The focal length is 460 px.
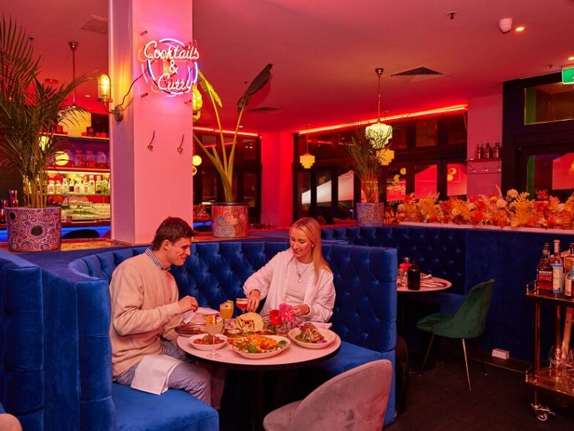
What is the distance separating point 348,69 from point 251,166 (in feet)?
24.1

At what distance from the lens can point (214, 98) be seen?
420 cm

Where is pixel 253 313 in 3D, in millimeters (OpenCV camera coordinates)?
(-202, 584, 2728)

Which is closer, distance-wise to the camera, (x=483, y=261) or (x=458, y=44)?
(x=483, y=261)

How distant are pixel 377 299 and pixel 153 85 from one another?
2.41 m

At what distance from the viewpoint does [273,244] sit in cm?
379

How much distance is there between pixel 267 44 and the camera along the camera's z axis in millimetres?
5884

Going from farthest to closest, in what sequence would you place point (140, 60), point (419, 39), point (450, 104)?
1. point (450, 104)
2. point (419, 39)
3. point (140, 60)

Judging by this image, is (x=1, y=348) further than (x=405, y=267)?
No

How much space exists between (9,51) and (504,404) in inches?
179

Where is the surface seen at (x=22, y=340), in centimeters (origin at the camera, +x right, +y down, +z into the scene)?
(-113, 53, 194)

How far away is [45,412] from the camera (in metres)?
2.02

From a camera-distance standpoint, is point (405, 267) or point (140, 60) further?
point (405, 267)

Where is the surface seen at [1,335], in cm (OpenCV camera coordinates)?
(-129, 54, 203)

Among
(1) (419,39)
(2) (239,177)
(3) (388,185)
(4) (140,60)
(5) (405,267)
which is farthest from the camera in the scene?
(2) (239,177)

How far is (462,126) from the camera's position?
978cm

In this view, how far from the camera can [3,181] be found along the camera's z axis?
823 cm

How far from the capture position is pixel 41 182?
10.3 ft

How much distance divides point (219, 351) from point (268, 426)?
44 cm

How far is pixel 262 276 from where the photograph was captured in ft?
11.3

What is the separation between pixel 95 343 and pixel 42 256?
1.16 metres

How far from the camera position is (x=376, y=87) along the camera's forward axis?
8098 mm

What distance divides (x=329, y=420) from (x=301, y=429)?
122mm
